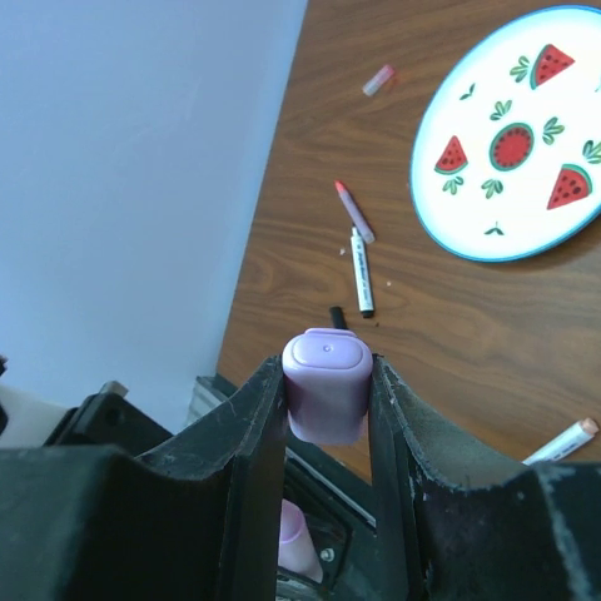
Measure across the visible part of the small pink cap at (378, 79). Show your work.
Actual span ≈ 4.0 cm
Opposite edges: (364, 94), (391, 67)
Apparent span = √((391 - 364)² + (94 - 67)²) = 38 px
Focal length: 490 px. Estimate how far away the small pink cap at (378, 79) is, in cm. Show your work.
Depth = focal length · actual span / apparent span = 490 · 4.0 / 38 = 51.6 cm
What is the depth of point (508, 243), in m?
0.39
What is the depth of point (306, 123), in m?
0.66
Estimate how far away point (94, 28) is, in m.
0.59
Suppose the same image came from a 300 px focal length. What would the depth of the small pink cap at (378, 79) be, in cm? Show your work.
Depth = focal length · actual span / apparent span = 300 · 4.0 / 38 = 31.6 cm
